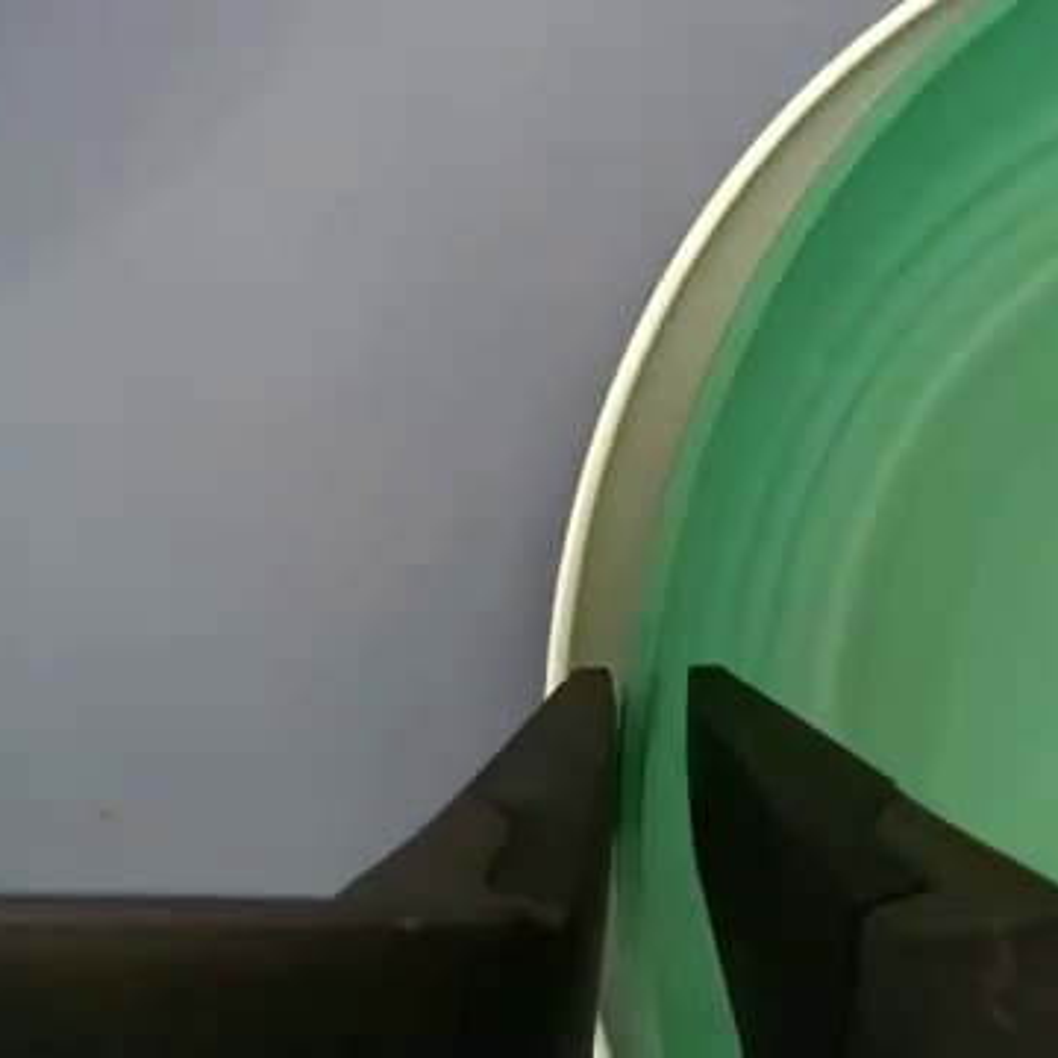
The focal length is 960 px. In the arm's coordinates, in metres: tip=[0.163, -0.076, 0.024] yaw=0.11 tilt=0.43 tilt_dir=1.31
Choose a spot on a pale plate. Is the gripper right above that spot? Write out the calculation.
Pale plate: pixel (606, 559)
Spot straight below the gripper: (580, 674)
Gap right in the picture ≈ -0.002 m
Gap up in the picture ≈ 0.016 m
Picture right, in the arm's axes = (cos(yaw), sin(yaw)) = (cos(0.11), sin(0.11)) = (0.994, 0.110)
Picture up, in the arm's axes = (-sin(yaw), cos(yaw)) = (-0.110, 0.994)
Move = gap right · picture right + gap up · picture up = -0.002 · (0.994, 0.110) + 0.016 · (-0.110, 0.994) = (-0.004, 0.016) m
Target = tip + move = (0.163, -0.076) + (-0.004, 0.016) = (0.159, -0.060) m
Distance to move = √((-0.004)² + 0.016²) = 0.016 m
Lined up (within 0.02 m)? 0.016 < 0.02, so yes
